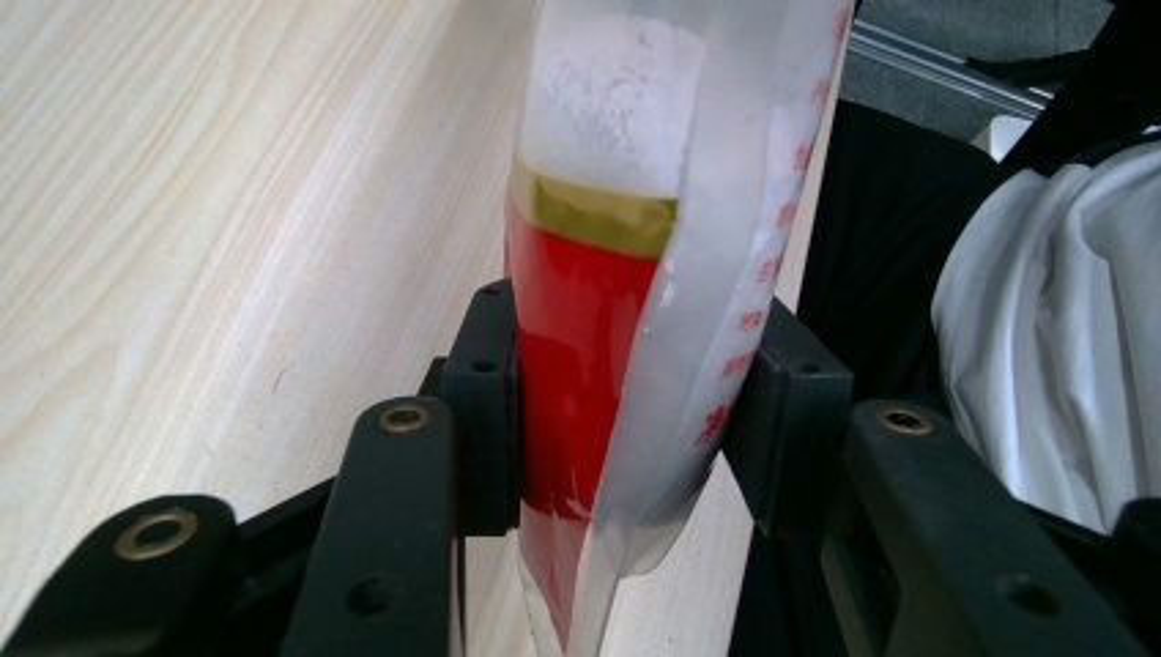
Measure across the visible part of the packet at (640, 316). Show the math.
Real size: about 3.3 cm
Opposite edges: (516, 294), (756, 338)
Size in pixels = sqrt((756 - 516)^2 + (338 - 294)^2) = 244 px
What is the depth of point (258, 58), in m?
0.26
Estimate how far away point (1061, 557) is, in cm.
5.4
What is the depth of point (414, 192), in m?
0.25
